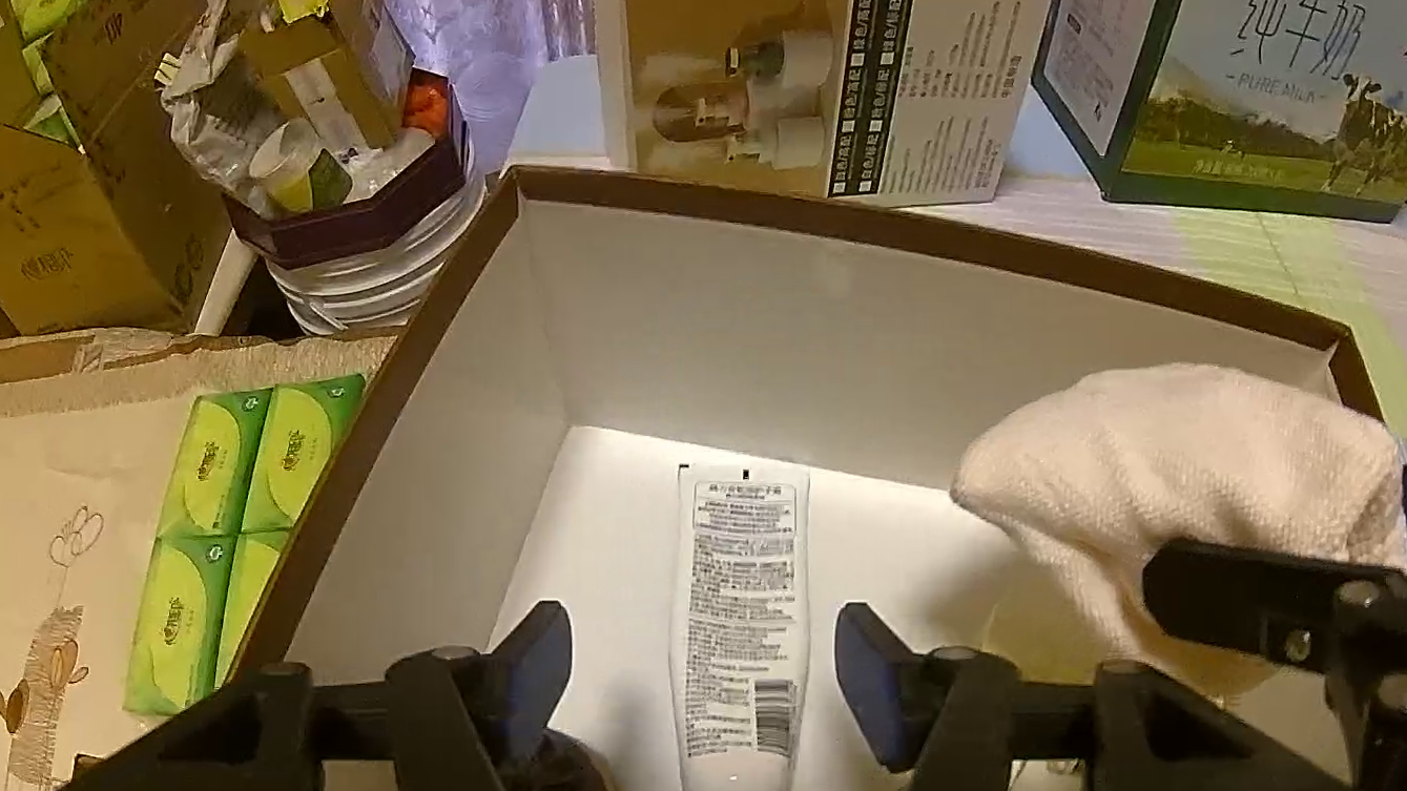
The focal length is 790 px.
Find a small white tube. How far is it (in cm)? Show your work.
Location: (740, 584)
Edge pixels: (670, 648), (808, 648)
Apparent size = 808 − 670 = 138 px
True size ≈ 4.3 cm
Distance = focal length × true size / apparent size = 790 × 4.3 / 138 = 24.6 cm
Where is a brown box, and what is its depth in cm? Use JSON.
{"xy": [337, 71], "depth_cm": 67.0}
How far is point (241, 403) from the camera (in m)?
0.526
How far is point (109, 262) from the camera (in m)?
0.653
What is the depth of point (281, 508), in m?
0.471
